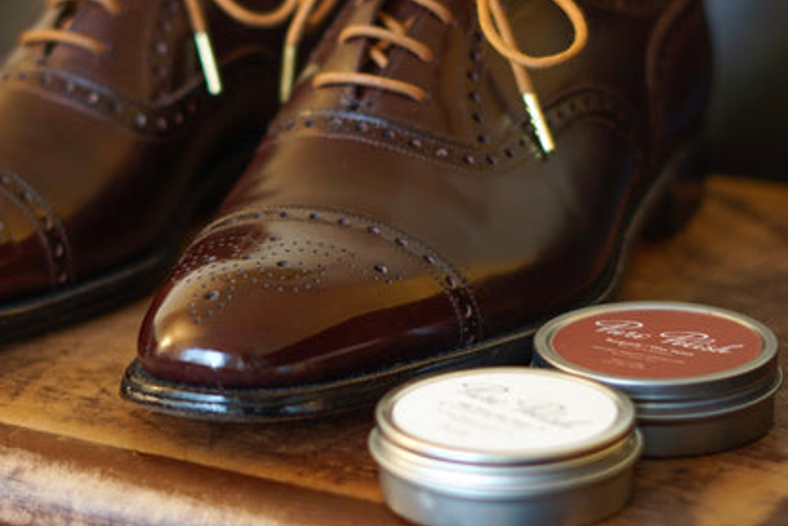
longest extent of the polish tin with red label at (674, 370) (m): 0.069
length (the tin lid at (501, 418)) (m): 0.068
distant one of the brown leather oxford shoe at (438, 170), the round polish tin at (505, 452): brown leather oxford shoe
